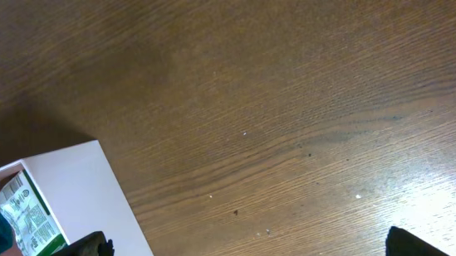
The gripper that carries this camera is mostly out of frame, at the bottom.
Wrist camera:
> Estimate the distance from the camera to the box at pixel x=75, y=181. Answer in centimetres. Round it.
I'd say 23 centimeters.
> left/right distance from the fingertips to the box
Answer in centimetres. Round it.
From here, 14 centimeters to the left.
